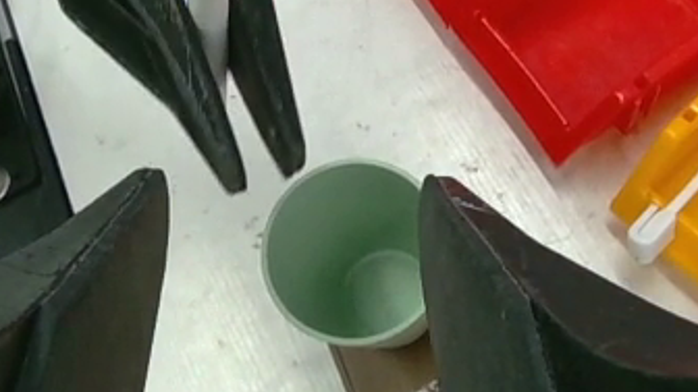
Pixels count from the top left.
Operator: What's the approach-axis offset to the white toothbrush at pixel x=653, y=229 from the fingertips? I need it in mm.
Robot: Around 146 millimetres forward.
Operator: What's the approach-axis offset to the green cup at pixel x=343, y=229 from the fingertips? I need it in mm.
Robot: Around 152 millimetres forward.
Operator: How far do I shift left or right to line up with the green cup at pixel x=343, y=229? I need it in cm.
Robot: From here, 2.4 centimetres right.
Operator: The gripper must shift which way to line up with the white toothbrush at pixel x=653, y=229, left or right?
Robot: The white toothbrush at pixel x=653, y=229? right.
